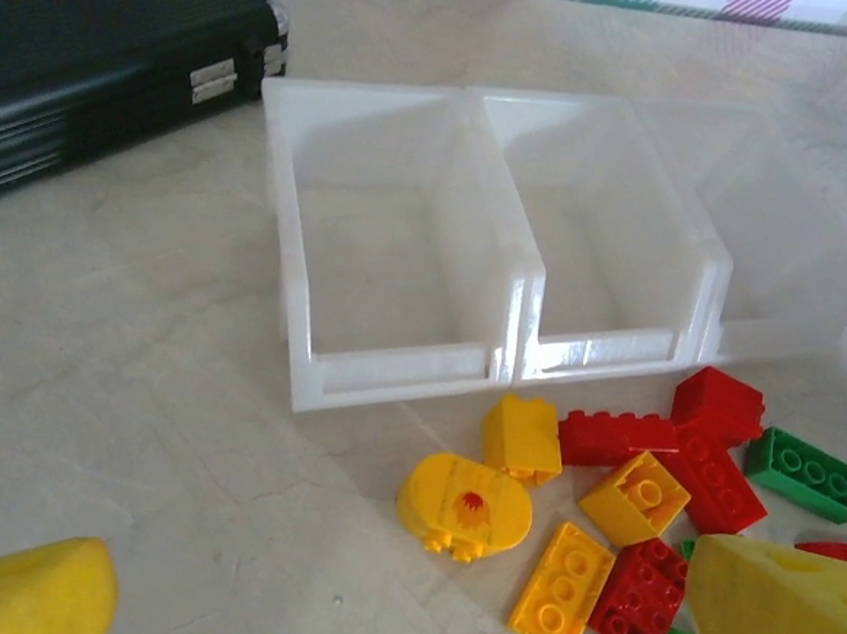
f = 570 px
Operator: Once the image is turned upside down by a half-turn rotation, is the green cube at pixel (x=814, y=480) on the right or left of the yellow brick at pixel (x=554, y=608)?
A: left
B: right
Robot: A
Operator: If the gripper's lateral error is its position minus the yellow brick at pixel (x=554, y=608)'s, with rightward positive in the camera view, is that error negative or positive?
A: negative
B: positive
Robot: A
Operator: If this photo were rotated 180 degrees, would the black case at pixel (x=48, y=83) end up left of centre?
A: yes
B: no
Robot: B
